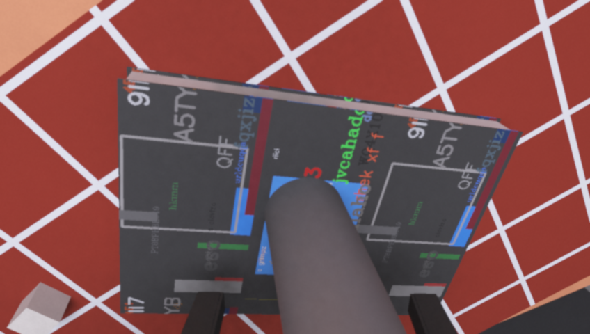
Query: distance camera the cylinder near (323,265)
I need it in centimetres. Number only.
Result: 13.1
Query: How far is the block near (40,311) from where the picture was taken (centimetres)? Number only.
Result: 19.6
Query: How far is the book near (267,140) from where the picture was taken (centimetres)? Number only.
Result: 16.9
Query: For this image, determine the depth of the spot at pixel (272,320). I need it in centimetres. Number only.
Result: 24.8
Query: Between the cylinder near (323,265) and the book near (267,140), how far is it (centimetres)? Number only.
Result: 6.2
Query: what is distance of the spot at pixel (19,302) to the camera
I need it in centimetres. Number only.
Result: 21.1
